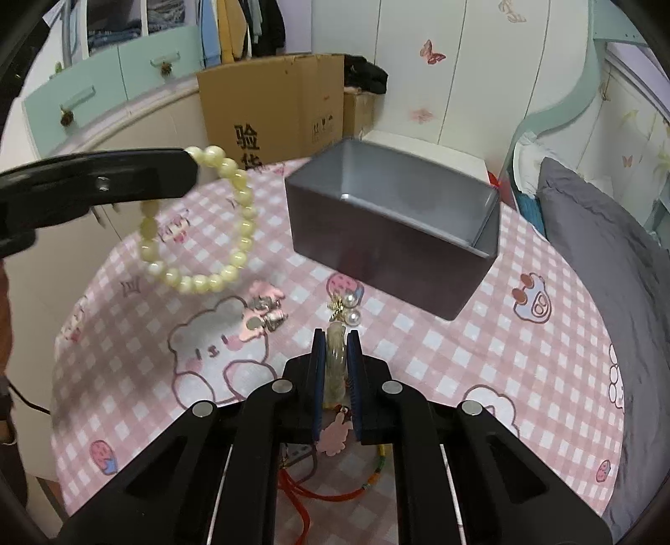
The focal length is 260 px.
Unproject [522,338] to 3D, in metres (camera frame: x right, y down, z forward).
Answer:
(0.147, 0.051, 0.159)

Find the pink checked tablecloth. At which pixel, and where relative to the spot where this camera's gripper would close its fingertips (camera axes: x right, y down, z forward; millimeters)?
(502,336), offset (126, 11, 32)

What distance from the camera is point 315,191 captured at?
6.02 inches

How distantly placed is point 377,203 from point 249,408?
8.69 inches

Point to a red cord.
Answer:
(331, 498)

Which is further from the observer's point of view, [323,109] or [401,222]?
[323,109]

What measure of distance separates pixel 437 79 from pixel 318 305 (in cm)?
128.1

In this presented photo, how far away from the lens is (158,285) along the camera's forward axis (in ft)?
0.61

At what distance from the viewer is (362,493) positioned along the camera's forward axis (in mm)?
101

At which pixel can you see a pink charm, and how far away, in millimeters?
(335, 436), 123 millimeters

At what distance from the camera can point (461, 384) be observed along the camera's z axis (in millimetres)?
141

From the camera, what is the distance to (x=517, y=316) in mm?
172

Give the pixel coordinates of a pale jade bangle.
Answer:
[335, 361]

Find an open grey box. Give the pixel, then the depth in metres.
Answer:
(377, 252), 0.162 metres

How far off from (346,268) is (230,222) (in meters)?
0.13

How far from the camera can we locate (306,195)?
159mm

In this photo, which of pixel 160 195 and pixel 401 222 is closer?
pixel 160 195

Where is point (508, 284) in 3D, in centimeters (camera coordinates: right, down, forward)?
(15.4, 1.1, 19.3)

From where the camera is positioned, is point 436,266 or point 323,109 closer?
point 436,266

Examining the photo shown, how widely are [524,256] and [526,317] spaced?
0.08 meters

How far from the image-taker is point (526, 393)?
131mm

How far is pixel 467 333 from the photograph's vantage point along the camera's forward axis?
0.16 metres
